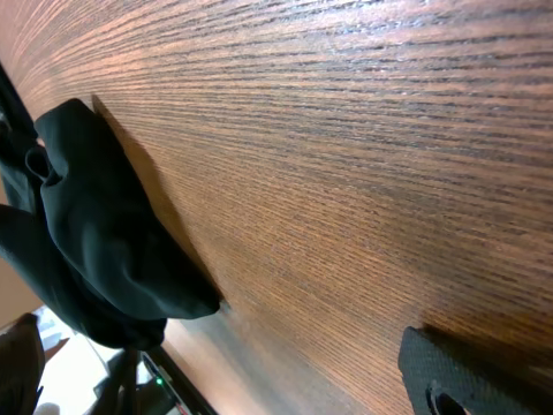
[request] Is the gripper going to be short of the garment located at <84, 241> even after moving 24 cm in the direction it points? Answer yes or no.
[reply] no
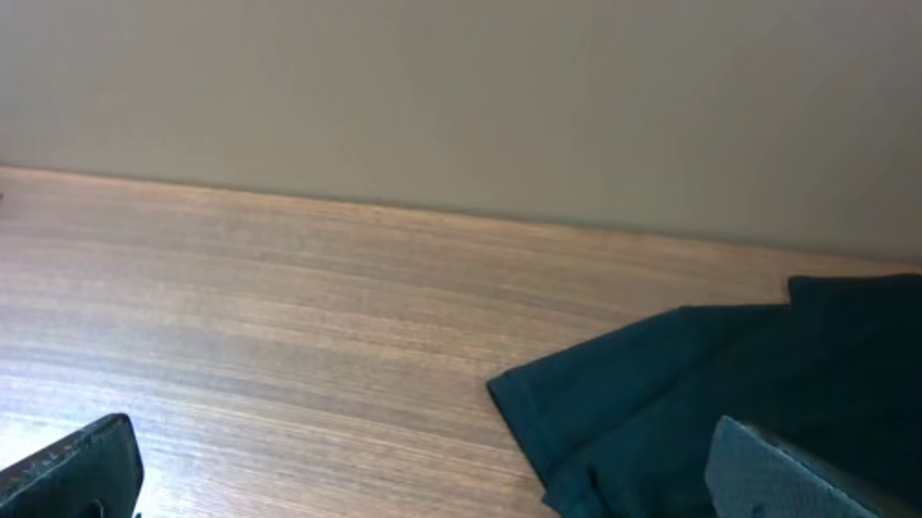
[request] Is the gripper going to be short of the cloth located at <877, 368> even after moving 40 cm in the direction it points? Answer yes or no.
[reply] no
